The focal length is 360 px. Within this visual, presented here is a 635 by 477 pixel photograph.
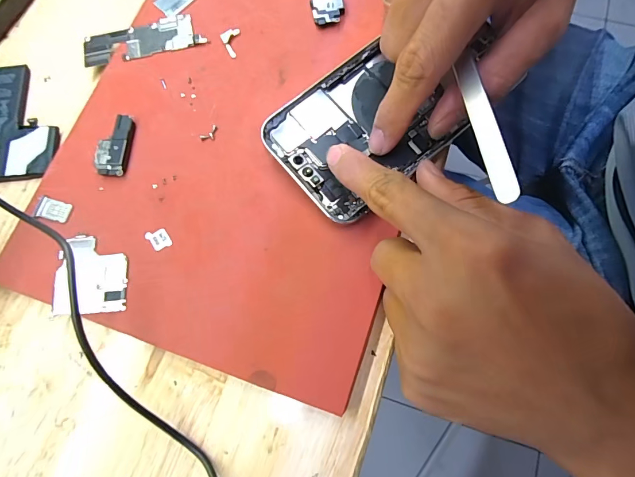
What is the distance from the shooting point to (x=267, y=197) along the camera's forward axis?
7.72 inches

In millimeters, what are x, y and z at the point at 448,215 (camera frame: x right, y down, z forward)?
(46, -8, 128)

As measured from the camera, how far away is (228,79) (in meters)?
0.217

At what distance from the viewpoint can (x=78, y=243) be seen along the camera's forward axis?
19.1 centimetres

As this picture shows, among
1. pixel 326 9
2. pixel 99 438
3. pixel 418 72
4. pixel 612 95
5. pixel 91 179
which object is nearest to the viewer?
pixel 418 72

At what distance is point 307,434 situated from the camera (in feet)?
0.566

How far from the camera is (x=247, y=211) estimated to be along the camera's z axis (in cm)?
19.5

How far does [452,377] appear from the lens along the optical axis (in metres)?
0.129

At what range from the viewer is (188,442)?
0.562 ft

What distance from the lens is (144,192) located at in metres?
0.199

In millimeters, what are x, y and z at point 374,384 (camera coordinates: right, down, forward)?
(28, 71, 177)

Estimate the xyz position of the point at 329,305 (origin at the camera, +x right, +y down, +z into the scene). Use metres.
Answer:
(0.006, 0.034, 0.184)

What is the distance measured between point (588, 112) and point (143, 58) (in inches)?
16.85

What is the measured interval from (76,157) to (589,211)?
40.1cm

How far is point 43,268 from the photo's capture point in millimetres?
188

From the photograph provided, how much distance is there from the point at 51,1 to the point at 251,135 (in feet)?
0.588

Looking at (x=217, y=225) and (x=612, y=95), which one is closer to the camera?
(x=217, y=225)

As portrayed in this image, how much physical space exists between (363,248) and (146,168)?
5.03 inches

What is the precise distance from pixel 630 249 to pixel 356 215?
26.6cm

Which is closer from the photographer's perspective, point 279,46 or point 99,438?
point 99,438

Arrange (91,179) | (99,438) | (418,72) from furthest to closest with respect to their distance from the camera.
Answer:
(91,179) → (99,438) → (418,72)

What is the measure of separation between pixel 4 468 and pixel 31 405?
2.7 centimetres

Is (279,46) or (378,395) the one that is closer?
(378,395)
